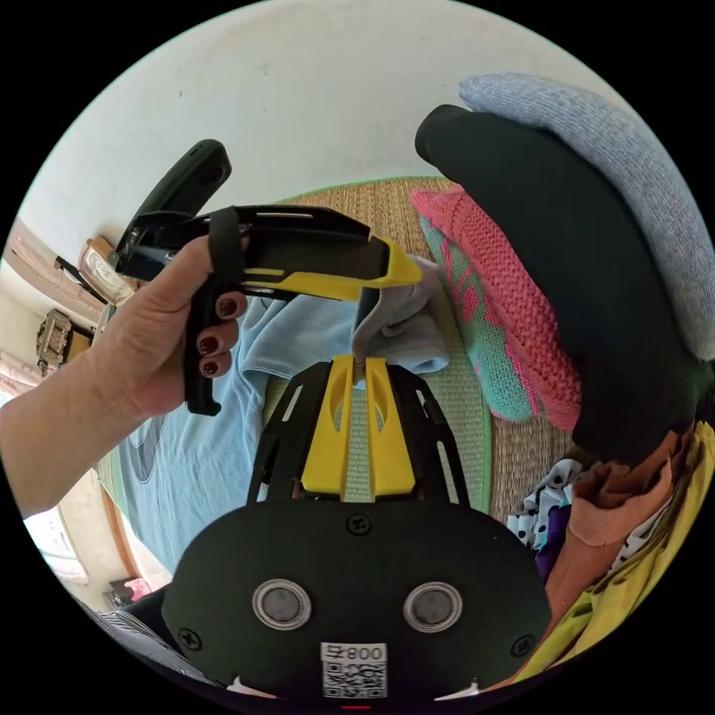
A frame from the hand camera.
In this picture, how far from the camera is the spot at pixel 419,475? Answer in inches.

2.4

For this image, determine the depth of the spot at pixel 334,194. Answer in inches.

15.3

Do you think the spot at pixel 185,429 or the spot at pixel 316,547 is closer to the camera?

spot at pixel 316,547

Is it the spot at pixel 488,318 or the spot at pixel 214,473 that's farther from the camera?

spot at pixel 214,473

